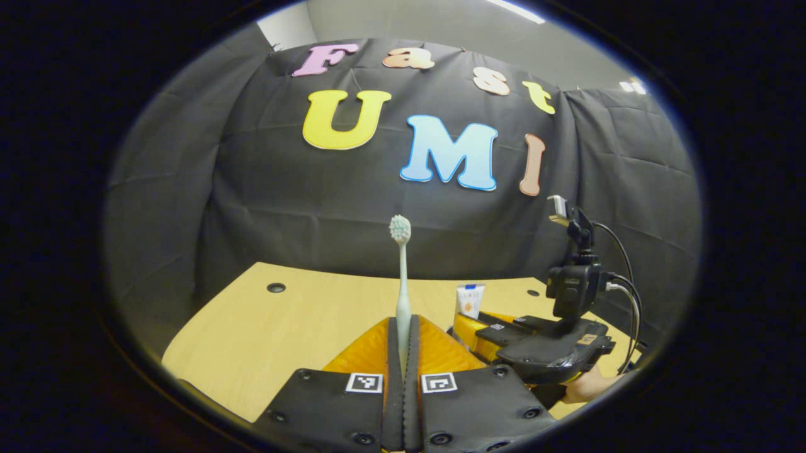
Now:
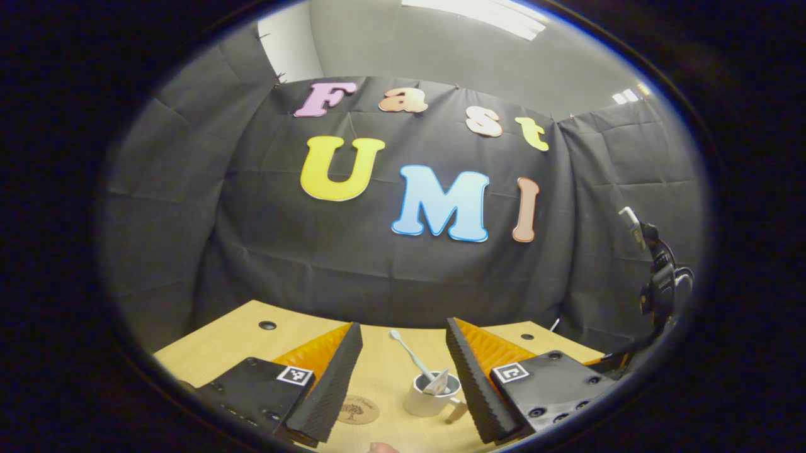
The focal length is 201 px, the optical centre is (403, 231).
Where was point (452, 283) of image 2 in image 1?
[460, 232]
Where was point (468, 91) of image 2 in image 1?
[474, 54]
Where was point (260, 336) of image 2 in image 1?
[270, 302]
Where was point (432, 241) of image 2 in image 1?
[442, 188]
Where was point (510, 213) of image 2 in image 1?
[518, 166]
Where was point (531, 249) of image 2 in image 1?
[536, 203]
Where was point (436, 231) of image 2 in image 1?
[445, 178]
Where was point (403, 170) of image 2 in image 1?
[410, 119]
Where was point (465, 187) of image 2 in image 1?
[473, 138]
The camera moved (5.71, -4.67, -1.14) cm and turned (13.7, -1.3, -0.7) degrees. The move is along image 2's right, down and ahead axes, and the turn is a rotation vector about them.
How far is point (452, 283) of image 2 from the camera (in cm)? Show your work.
Match in image 1: (460, 232)
Lens distortion: too large to triangulate
Depth ≈ 86.0 cm
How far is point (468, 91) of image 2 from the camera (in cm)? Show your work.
Match in image 1: (474, 54)
Lens distortion: too large to triangulate
Depth ≈ 102.1 cm
